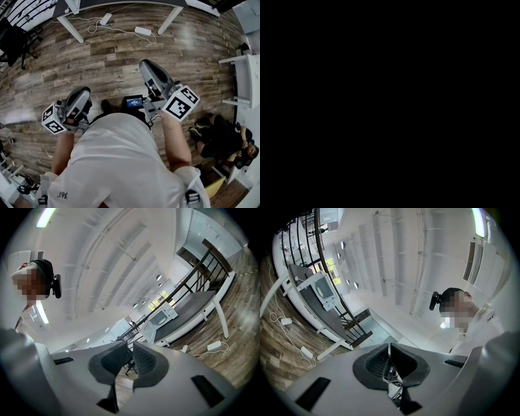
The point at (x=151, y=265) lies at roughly 4.34 m from the camera.
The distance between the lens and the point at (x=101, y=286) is 3.17 m.
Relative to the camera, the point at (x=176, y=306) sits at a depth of 1.20 m.
